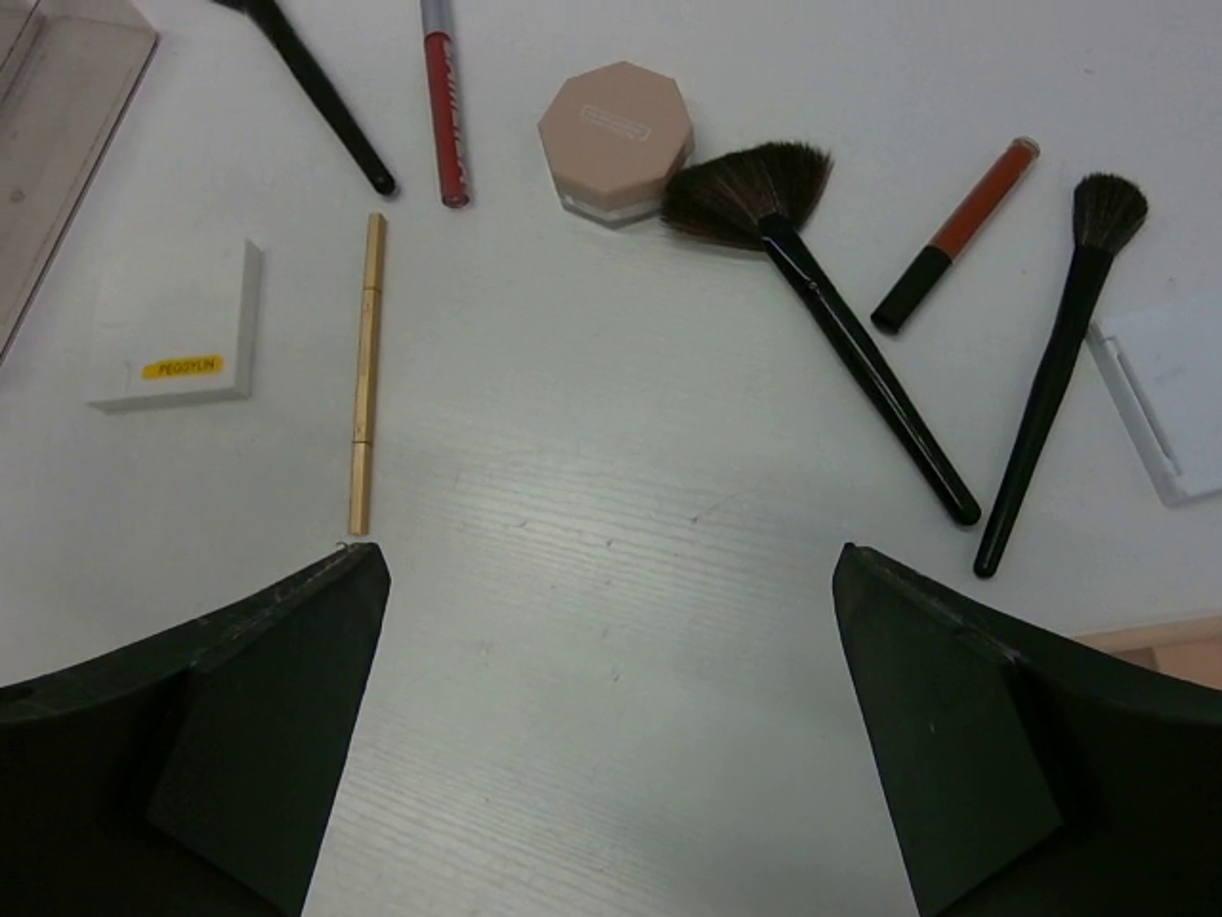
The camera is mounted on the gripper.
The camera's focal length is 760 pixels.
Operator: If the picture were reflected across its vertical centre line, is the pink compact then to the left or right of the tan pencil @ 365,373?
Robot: Left
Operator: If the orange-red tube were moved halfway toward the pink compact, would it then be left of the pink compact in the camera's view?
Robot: No
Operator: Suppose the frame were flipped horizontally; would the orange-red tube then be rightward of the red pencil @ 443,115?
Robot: No
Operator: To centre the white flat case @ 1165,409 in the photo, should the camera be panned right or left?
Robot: Right
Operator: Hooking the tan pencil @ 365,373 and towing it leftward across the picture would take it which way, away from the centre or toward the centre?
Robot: Away from the centre
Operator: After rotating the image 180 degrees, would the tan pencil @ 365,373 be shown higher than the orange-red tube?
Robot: Yes
